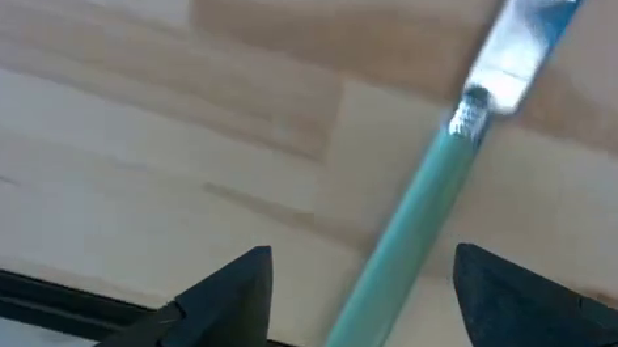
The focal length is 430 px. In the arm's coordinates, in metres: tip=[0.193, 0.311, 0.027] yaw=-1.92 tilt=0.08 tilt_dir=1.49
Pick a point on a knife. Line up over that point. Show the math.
Knife: at (420, 229)
Spot straight below the gripper: (374, 207)
Offset right in the picture ≈ 0.016 m
Offset up in the picture ≈ -0.006 m
Picture right, in the arm's axes = (cos(yaw), sin(yaw)) = (cos(-1.92), sin(-1.92)) = (-0.342, -0.940)
Picture up, in the arm's axes = (-sin(yaw), cos(yaw)) = (0.940, -0.342)
Move = offset right × picture right + offset up × picture up = 0.016 × (-0.342, -0.940) + (-0.006) × (0.940, -0.342) = (-0.011, -0.013) m
Goal = tip + move = (0.193, 0.311) + (-0.011, -0.013) = (0.182, 0.298) m
Length of the move = √((-0.011)² + (-0.013)²) = 0.017 m
Already lined up (within 0.02 m)? 0.017 < 0.02, so yes
